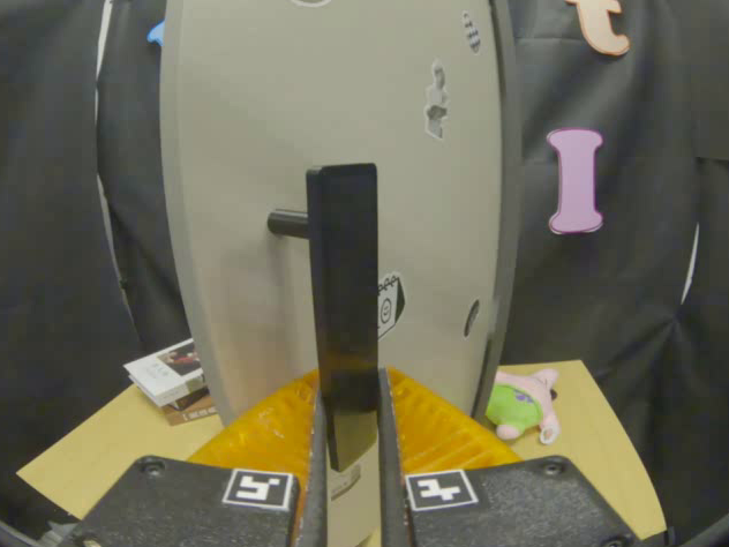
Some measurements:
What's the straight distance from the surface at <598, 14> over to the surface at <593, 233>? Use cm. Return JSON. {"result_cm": 71.9}
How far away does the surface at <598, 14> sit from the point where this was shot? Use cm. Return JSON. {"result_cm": 60.5}
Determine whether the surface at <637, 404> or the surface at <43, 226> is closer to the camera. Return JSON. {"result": "surface at <43, 226>"}
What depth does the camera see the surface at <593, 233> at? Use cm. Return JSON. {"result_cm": 84.0}
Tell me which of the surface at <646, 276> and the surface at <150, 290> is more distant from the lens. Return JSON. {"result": "surface at <150, 290>"}
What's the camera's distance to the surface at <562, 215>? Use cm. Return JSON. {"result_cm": 83.5}
